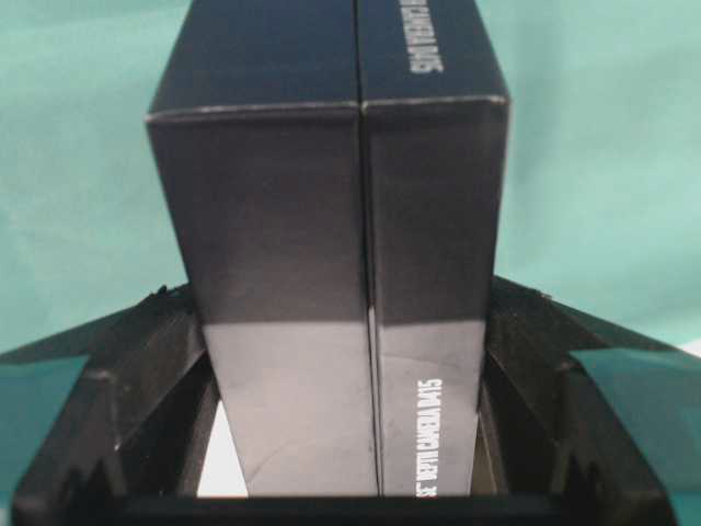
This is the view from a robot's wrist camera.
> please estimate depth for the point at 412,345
13.1cm.
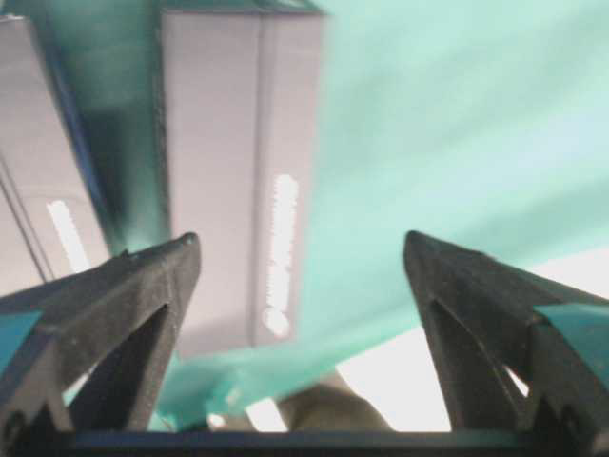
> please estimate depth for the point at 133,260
13.7cm.
